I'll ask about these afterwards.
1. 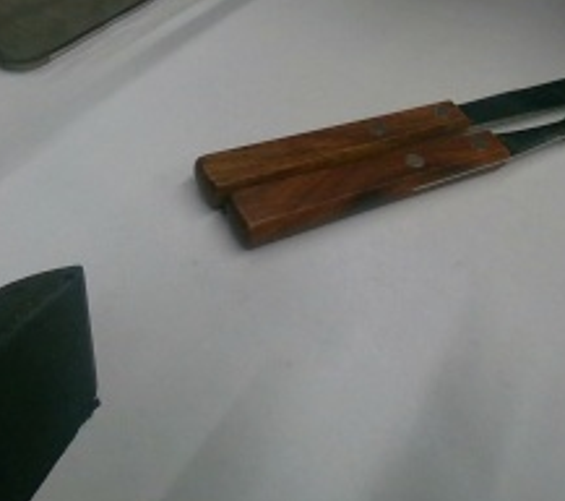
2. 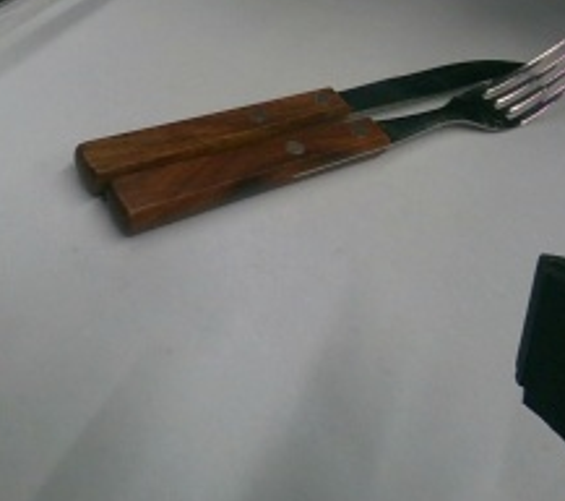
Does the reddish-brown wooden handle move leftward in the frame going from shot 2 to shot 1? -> no
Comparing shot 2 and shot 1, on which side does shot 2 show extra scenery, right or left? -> right
